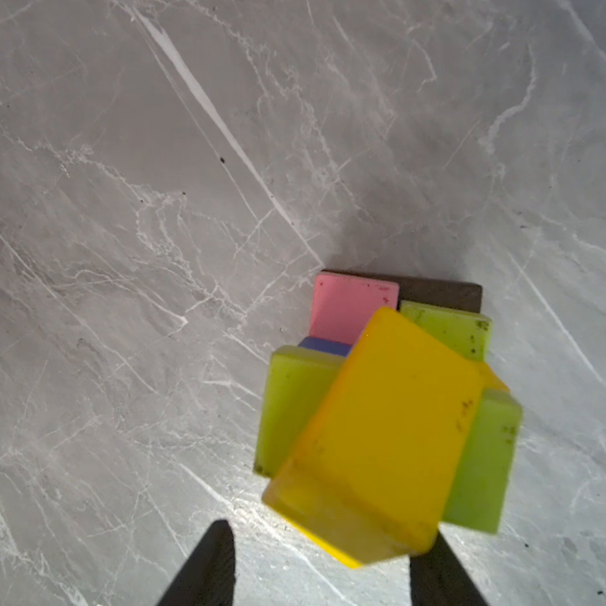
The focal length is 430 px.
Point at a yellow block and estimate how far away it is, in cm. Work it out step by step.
Location: (363, 479)
Opposite edges: (320, 406), (450, 486)
Apparent size = sqrt((450 - 320)^2 + (486 - 406)^2) = 153 px
True size: about 3.0 cm
Distance = focal length * true size / apparent size = 430 * 3.0 / 153 = 8.4 cm
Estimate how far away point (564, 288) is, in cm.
17.9
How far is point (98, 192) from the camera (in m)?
0.204
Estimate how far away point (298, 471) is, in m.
0.082
